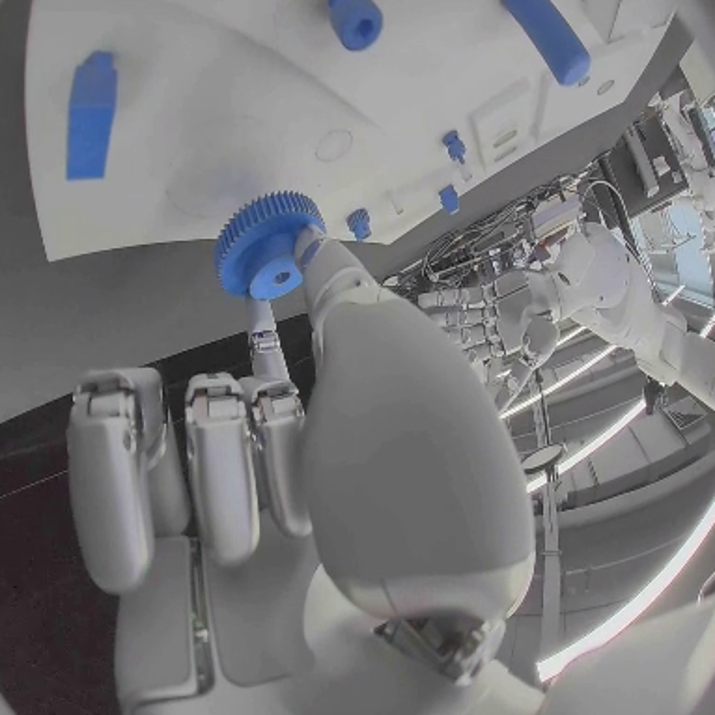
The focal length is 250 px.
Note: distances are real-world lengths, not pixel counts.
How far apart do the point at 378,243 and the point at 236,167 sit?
0.28 meters

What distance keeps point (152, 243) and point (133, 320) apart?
11.2 cm

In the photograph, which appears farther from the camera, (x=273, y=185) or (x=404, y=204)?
(x=404, y=204)

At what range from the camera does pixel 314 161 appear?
0.430 feet

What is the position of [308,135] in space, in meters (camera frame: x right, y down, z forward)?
(-0.023, -0.093, 0.109)

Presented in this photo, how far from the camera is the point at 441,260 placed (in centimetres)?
72.0

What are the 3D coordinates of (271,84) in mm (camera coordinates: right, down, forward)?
(-32, -87, 72)

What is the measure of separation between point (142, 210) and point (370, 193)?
0.17 metres

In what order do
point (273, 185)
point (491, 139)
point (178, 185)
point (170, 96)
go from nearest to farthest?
point (170, 96)
point (178, 185)
point (273, 185)
point (491, 139)

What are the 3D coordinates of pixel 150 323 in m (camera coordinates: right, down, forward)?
(-0.219, -0.027, 0.208)

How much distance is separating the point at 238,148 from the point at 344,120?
5.7 centimetres

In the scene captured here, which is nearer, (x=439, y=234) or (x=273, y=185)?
(x=273, y=185)

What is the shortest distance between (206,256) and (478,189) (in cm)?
36.6

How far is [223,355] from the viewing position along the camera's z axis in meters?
0.73

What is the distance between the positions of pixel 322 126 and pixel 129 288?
0.551ft

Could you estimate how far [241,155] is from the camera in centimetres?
9.9

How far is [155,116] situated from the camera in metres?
0.06

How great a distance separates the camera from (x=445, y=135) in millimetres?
158

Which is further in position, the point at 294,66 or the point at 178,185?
the point at 178,185

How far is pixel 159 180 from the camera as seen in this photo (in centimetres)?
8.0

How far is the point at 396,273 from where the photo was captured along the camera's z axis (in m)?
0.75

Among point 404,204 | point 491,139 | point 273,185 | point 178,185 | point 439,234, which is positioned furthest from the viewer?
point 439,234

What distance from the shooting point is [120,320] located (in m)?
0.16
